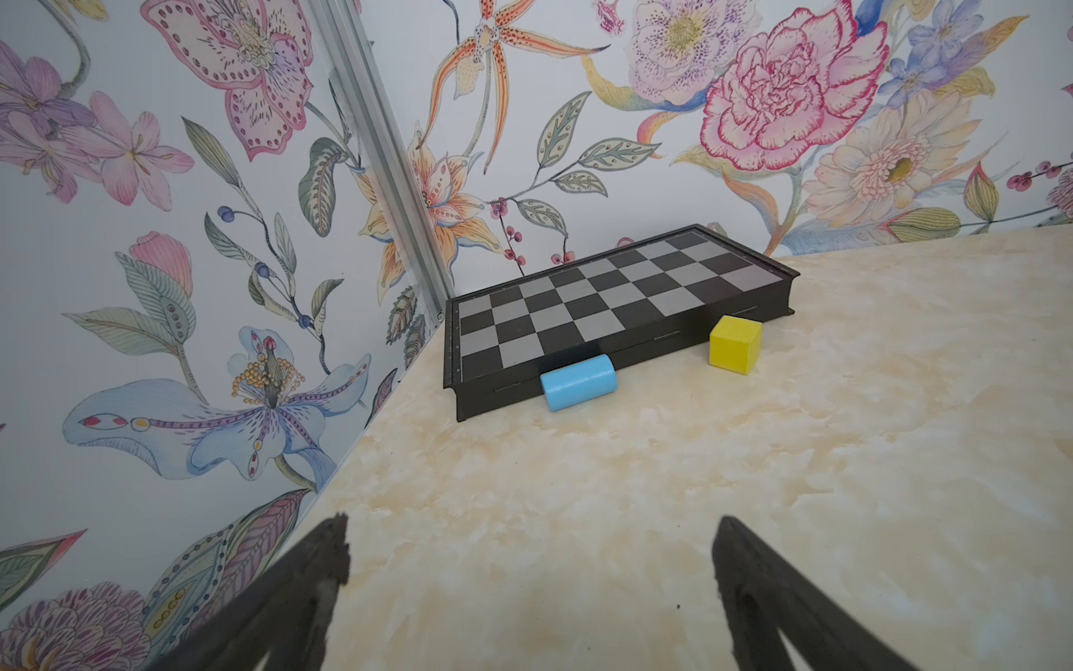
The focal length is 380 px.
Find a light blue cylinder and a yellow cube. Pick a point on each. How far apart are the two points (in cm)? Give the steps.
Light blue cylinder: at (583, 381), depth ≈ 29.4 cm
Yellow cube: at (735, 334), depth ≈ 28.8 cm
Offset in the image plane ≈ 12.1 cm
Depth offset = 29.4 - 28.8 = 0.6 cm
Distance = √(offset in the image plane² + depth offset²) = √(12.1² + 0.6²) = 12.1 cm
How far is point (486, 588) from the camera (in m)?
0.208
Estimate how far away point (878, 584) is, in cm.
17.0
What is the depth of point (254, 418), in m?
0.310
